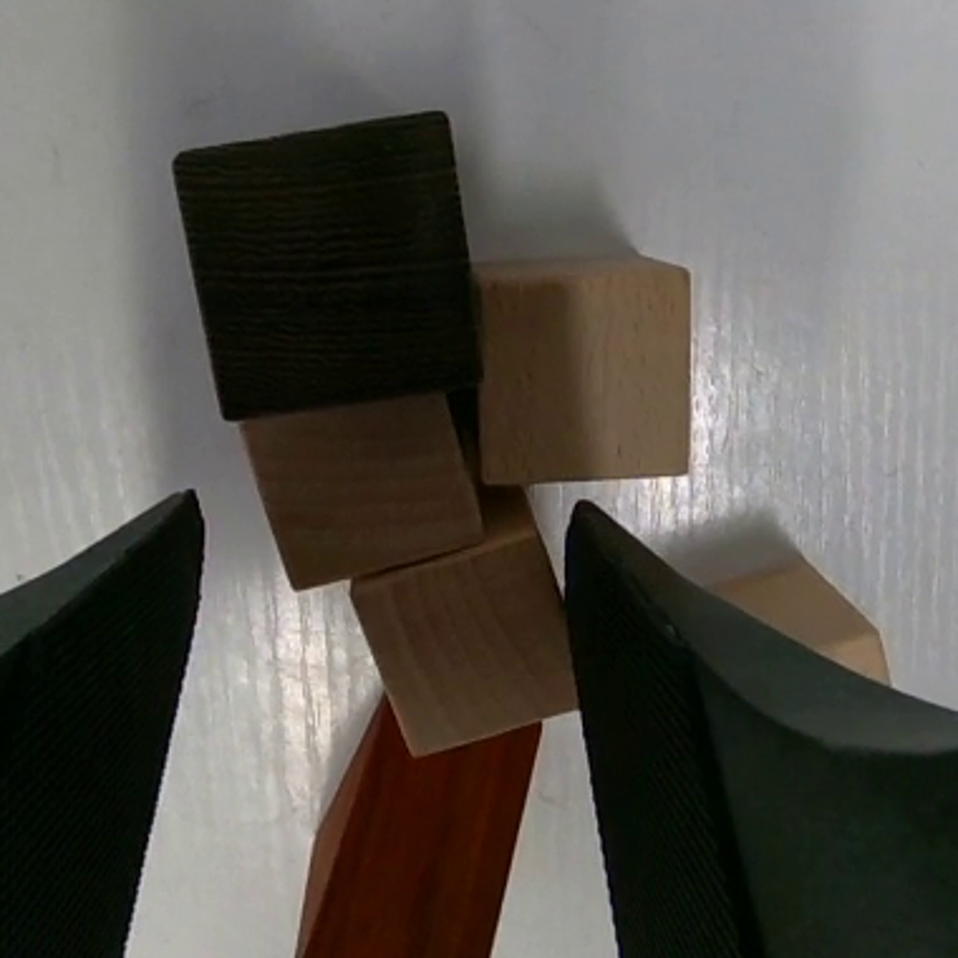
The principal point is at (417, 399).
Give the vector from the gripper fingertips to the reddish-brown wedge in metres, in the camera frame with x right, y down, z forward. (0.006, 0.062, 0.019)
